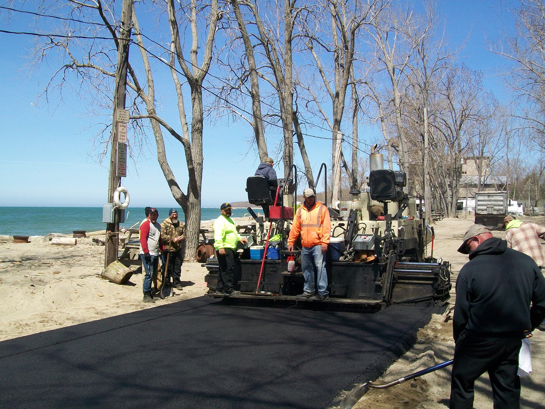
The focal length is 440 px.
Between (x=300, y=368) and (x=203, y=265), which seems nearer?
(x=300, y=368)

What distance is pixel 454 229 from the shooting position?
31219mm

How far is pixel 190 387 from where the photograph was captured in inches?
155

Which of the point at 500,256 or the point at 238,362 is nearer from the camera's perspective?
the point at 500,256

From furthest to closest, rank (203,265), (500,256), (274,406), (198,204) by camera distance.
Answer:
(198,204), (203,265), (274,406), (500,256)

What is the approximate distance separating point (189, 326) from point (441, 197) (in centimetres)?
5093

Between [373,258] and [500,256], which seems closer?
[500,256]

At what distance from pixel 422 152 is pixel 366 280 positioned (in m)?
31.6

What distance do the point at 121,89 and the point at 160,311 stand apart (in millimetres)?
5093

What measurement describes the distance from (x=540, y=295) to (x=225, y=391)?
2596 mm

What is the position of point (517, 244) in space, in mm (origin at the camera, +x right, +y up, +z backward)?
(3751, -607, -6699)

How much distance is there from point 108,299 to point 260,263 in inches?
119

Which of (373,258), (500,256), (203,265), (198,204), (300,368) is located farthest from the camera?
(198,204)

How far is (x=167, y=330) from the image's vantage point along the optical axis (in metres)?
5.89

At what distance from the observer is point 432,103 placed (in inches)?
1459

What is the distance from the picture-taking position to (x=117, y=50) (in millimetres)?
9680

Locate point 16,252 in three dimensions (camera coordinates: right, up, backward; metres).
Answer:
(-8.92, -1.66, -15.27)

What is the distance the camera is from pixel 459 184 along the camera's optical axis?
5072cm

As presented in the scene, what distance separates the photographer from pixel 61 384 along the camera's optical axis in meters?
4.05

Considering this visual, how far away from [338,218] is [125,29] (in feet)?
20.0

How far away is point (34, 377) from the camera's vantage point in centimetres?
422

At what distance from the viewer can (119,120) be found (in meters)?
9.34

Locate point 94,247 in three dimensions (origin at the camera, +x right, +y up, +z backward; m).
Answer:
(-7.15, -1.71, -17.56)
